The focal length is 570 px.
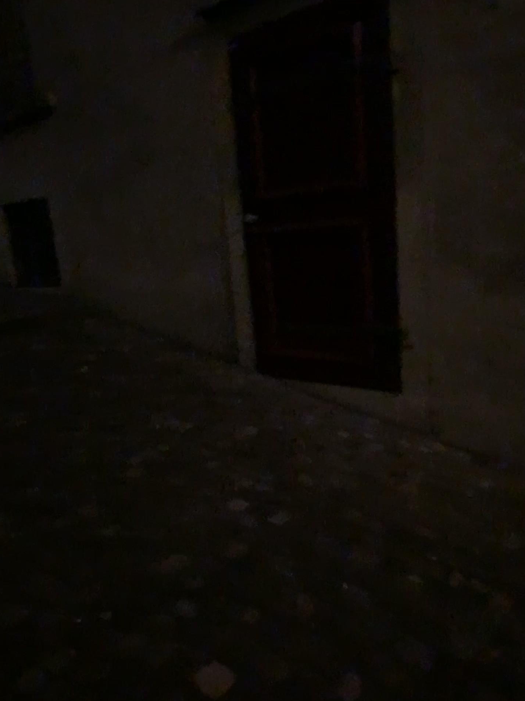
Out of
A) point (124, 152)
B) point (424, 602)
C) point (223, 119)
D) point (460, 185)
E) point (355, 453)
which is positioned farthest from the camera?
point (124, 152)

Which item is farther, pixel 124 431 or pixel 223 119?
pixel 223 119

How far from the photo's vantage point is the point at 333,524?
7.39 feet

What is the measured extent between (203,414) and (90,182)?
2292mm

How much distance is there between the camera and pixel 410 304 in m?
2.89

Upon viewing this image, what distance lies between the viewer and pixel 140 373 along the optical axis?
3.55 meters

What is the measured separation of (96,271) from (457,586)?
357cm

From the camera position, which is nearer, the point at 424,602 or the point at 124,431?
the point at 424,602

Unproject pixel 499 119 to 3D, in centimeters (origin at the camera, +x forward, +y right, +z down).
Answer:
(243, 101, -98)

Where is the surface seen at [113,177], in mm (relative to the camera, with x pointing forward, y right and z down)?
(4177, -1090, -1262)

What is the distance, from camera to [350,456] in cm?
277

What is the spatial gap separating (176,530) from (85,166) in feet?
10.6

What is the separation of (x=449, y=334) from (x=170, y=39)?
2472mm

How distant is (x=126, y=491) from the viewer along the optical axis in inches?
91.0

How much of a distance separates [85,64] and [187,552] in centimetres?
362

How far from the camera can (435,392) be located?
2.90m

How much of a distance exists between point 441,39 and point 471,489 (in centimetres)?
198

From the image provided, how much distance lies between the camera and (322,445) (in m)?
2.85

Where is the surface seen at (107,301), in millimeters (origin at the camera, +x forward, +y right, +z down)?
(4558, -1231, -388)

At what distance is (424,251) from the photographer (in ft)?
9.13

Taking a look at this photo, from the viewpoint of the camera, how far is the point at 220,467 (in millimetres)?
2590

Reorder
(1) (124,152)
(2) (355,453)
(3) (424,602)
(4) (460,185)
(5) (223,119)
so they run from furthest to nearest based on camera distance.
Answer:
(1) (124,152) → (5) (223,119) → (2) (355,453) → (4) (460,185) → (3) (424,602)
